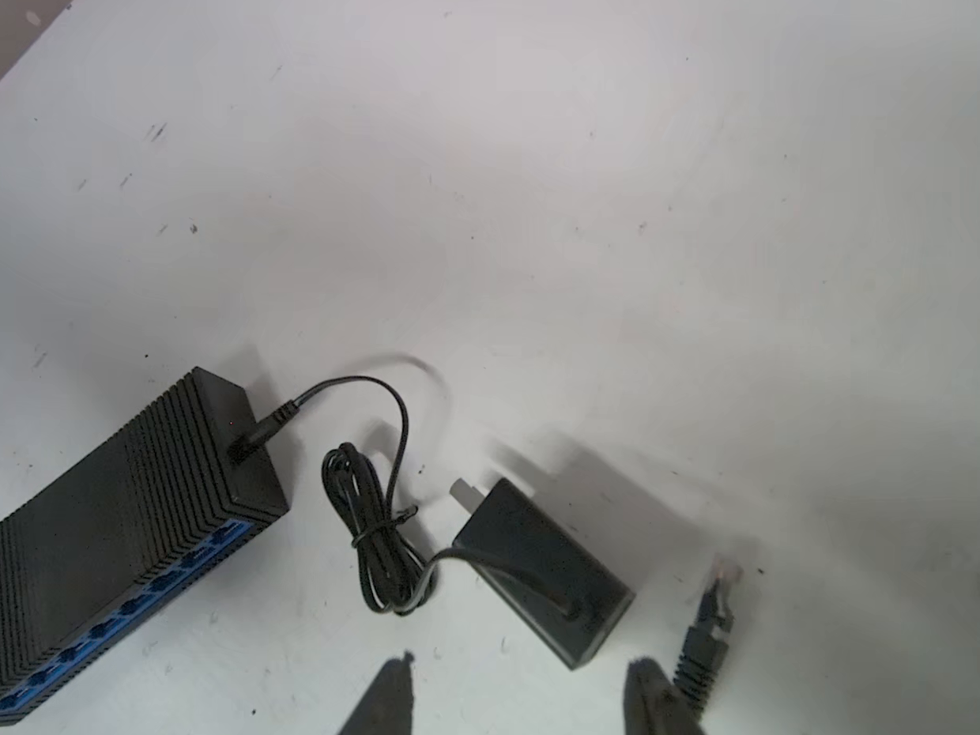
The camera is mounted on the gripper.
An arrow drawn on the photo from the tied coil at column 370, row 539 to the black plug at column 708, row 627 points which way horizontally, left or right?
right
If this photo were mirrored top-to-bottom, would the small black adapter at column 544, row 571 appear on the right or left of the tied coil at column 370, row 539?
right
Suppose the small black adapter at column 544, row 571 and the black plug at column 708, row 627 swapped positions. From the camera's view, which side of the small black adapter at column 544, row 571 would the black plug at column 708, row 627 sit on, right or left?
left
